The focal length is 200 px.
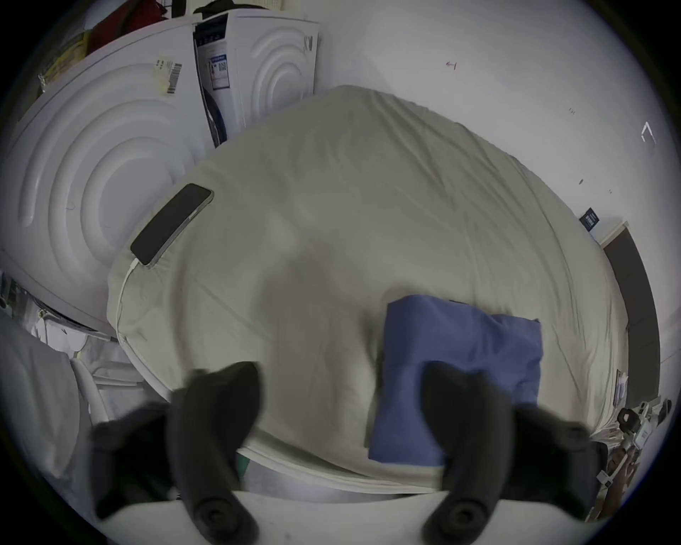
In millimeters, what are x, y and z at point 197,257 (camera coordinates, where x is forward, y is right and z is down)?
(204, -172, -20)

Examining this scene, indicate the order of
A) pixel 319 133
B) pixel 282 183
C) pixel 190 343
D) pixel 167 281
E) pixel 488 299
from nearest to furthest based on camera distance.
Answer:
pixel 190 343, pixel 167 281, pixel 488 299, pixel 282 183, pixel 319 133

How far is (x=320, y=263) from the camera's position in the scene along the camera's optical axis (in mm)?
223

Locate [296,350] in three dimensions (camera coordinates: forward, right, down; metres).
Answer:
(0.181, -0.042, 0.074)

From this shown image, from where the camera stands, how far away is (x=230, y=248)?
0.21 metres

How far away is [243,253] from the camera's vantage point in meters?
0.21

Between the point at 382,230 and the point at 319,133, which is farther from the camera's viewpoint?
the point at 319,133

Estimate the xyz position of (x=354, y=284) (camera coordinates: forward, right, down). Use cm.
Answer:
(21.8, 1.5, 1.2)

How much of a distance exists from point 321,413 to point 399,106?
2.887 feet

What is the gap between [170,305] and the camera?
0.569ft

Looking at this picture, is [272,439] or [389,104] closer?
[272,439]

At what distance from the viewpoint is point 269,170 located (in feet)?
0.93

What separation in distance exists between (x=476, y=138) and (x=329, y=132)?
2.172 feet

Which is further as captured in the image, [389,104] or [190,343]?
[389,104]

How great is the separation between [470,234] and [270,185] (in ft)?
1.04

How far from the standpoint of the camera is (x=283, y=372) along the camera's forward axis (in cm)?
17.1

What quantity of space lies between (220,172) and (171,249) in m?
0.16

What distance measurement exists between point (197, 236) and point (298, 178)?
0.17m

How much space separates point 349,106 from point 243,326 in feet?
2.05

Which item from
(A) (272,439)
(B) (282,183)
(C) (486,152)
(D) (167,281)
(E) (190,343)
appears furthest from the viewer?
(C) (486,152)

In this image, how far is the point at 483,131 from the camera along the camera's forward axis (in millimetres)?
660

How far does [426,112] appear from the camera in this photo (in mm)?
596

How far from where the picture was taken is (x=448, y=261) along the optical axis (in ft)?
0.81
